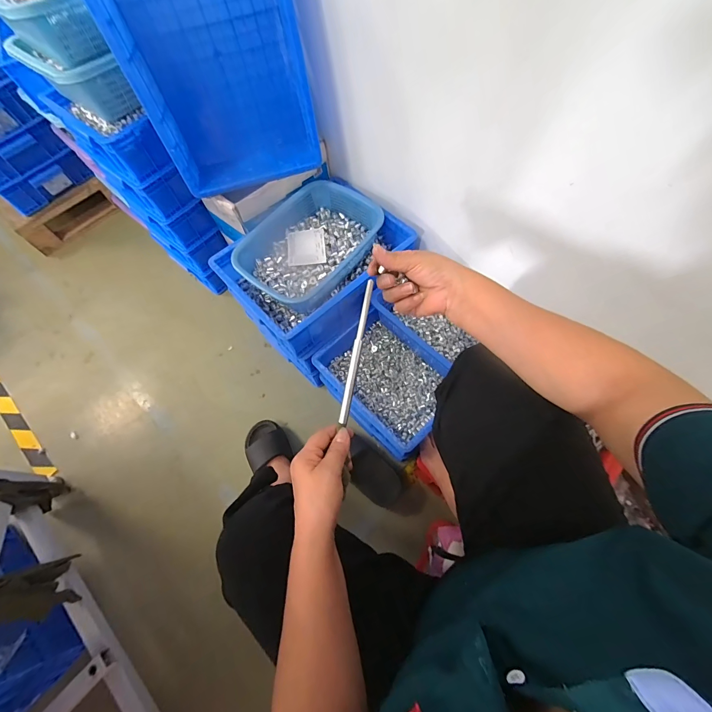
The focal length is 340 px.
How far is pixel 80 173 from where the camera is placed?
1.23 m

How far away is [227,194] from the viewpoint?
792 mm

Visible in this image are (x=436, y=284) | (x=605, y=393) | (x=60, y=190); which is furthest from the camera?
(x=60, y=190)

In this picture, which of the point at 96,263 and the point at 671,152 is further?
the point at 96,263

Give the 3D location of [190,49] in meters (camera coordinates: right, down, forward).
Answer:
(-0.321, -0.595, 0.653)

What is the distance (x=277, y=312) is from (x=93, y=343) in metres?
0.73

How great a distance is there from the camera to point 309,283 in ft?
2.56

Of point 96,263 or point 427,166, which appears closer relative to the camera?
point 427,166

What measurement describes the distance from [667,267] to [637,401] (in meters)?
0.38

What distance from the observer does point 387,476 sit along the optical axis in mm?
807

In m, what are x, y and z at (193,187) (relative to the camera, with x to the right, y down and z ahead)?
(-0.369, -0.384, 0.766)

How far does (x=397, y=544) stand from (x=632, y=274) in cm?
75.0

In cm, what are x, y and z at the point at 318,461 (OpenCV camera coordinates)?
(-4.2, 12.1, 38.6)

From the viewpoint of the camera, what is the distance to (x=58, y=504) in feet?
2.87

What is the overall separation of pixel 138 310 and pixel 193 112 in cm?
69.4

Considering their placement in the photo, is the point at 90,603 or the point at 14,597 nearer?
the point at 14,597

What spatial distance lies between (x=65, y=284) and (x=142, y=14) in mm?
965

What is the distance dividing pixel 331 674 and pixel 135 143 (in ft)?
3.20

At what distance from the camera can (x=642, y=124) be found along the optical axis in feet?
1.43

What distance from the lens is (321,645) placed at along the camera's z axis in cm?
32.1

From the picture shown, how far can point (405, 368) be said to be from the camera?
82.9 centimetres

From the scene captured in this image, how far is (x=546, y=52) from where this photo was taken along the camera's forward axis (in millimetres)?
473

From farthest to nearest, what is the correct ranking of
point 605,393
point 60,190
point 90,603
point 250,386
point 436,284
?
point 60,190 → point 250,386 → point 90,603 → point 436,284 → point 605,393
